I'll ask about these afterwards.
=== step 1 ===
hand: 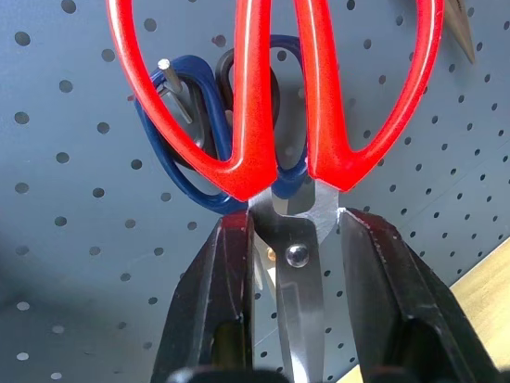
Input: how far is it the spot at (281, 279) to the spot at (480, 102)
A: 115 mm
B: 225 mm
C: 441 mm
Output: B
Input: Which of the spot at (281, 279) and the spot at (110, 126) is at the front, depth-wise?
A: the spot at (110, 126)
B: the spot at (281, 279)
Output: B
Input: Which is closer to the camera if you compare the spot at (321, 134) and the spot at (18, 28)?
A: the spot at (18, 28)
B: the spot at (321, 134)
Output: B
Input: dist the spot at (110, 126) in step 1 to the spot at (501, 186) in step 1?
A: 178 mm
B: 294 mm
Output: B
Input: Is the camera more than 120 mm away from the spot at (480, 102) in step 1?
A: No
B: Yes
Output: B
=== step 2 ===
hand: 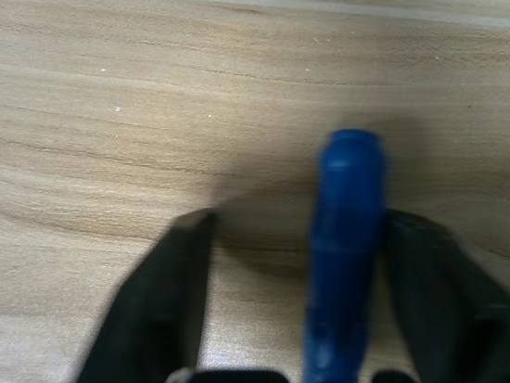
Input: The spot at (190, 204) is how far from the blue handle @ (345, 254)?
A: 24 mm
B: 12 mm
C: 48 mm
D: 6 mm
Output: C
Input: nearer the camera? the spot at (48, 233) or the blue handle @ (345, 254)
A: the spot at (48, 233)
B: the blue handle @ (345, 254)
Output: B
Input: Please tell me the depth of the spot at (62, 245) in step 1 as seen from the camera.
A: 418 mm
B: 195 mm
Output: B
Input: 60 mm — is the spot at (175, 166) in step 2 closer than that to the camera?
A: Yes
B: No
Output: B
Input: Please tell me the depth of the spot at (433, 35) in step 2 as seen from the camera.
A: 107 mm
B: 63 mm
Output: A
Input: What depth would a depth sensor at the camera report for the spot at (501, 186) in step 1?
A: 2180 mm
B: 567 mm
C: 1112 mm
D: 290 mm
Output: D
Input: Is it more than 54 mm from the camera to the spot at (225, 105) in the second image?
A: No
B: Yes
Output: B
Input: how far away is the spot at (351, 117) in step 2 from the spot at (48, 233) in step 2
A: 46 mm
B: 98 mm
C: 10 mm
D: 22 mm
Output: B
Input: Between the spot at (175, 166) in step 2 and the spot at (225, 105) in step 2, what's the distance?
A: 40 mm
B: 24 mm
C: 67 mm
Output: B
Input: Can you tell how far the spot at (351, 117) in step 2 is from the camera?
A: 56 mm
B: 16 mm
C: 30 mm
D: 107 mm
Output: D
